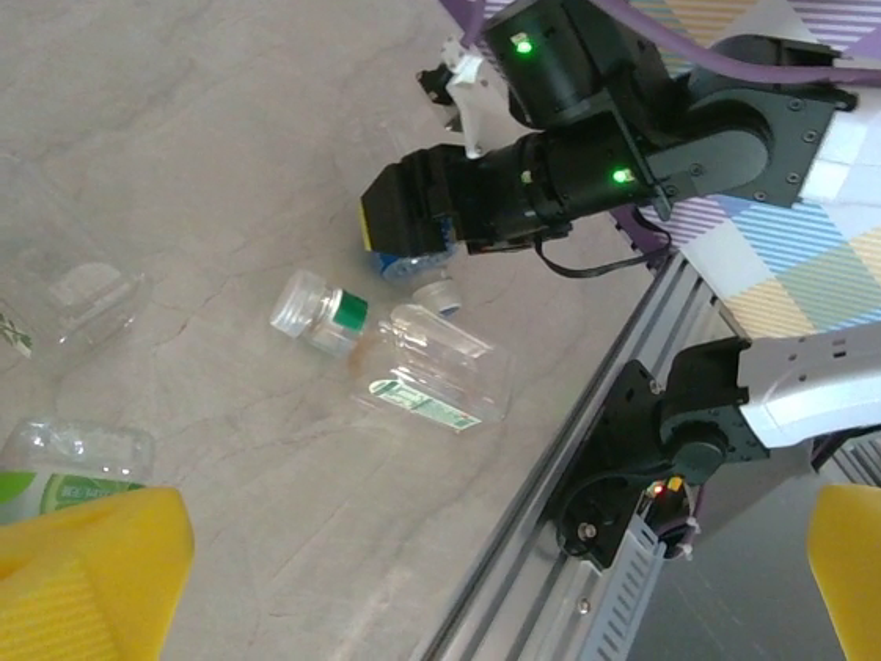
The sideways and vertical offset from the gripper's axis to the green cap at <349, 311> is 9 cm left and 11 cm down.
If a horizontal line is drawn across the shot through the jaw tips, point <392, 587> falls below it.
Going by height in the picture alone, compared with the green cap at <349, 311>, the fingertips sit lower.
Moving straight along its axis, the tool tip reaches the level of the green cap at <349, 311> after 27 cm.
